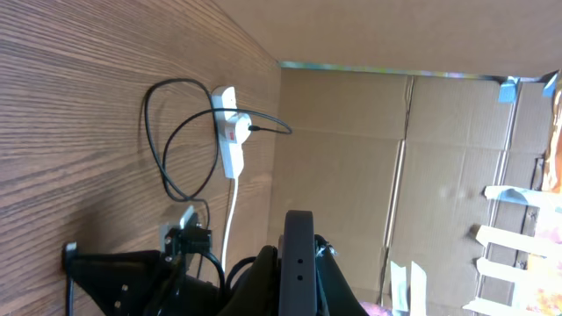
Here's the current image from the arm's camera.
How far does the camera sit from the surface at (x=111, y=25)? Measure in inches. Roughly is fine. approximately 12 inches
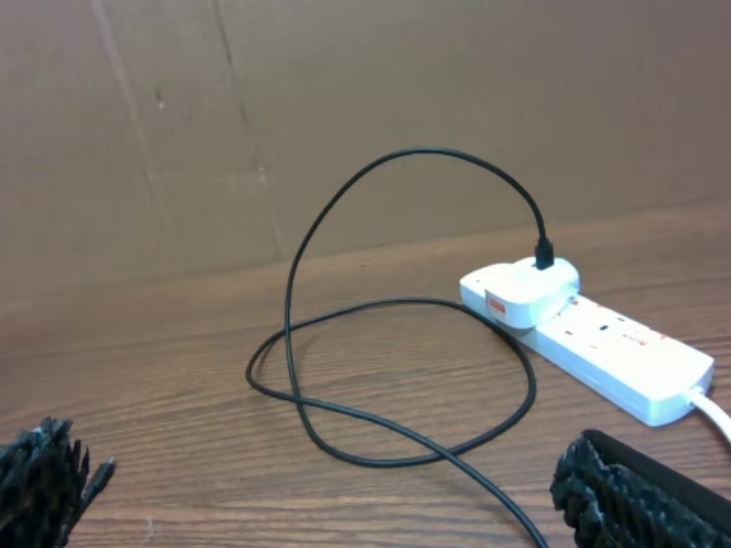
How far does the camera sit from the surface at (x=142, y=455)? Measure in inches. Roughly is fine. approximately 14 inches
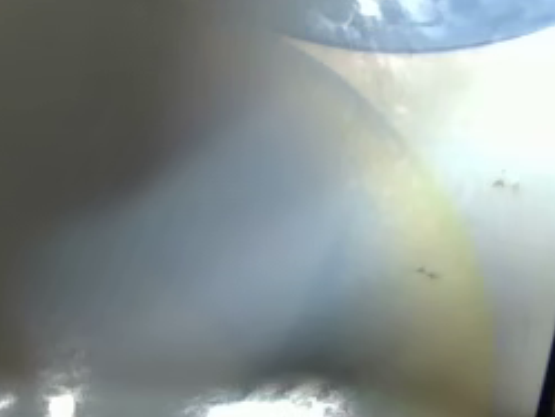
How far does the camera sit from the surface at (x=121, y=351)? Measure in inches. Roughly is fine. approximately 3 inches
